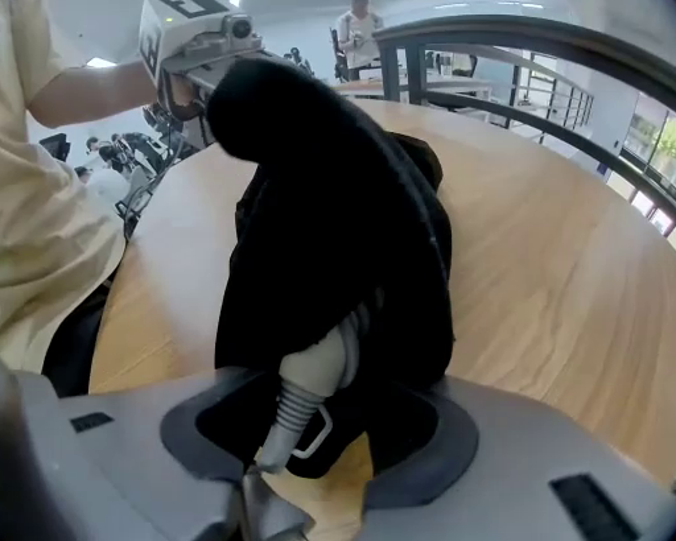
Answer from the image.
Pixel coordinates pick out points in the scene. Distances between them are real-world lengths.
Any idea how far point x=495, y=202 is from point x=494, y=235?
56 millimeters
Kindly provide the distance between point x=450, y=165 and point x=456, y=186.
56 millimeters
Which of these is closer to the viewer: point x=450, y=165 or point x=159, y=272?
Point x=159, y=272
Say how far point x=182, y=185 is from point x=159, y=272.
327 millimeters
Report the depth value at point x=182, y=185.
390 millimeters
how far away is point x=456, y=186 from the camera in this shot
206 millimeters
